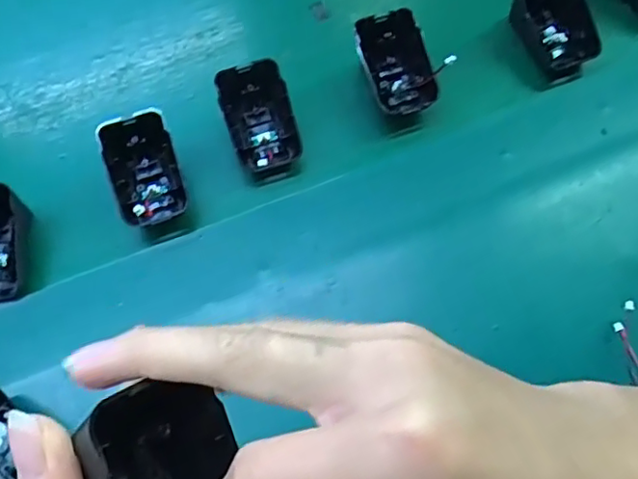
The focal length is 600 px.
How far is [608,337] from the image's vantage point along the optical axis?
0.344m

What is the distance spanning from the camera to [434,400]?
0.152m

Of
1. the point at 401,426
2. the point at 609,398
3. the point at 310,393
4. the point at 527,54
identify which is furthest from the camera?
the point at 527,54

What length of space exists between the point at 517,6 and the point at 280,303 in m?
0.273

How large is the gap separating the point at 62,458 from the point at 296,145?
26.9 cm

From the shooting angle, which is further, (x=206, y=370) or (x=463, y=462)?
(x=206, y=370)

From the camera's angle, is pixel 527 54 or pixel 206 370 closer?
pixel 206 370

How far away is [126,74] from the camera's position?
44.7cm

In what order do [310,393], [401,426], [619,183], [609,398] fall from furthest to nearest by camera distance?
[619,183]
[609,398]
[310,393]
[401,426]

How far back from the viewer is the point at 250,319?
0.356 metres

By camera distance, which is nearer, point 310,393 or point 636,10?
point 310,393

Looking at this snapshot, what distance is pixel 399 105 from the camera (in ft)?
1.348

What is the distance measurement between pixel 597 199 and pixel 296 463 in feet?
0.995

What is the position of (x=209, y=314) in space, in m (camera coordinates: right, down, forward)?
(-0.065, 0.045, 0.360)

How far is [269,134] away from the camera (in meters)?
0.401

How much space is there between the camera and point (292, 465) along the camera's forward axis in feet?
0.495

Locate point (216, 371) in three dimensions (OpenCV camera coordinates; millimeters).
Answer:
(-29, 37, 169)

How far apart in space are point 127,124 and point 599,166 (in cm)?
30.3

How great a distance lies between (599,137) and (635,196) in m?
0.045

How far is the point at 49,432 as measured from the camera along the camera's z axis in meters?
0.165

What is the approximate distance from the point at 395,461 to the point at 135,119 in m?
0.300

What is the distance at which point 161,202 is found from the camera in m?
0.387

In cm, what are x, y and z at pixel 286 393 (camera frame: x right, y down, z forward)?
(-0.9, 4.3, 16.8)
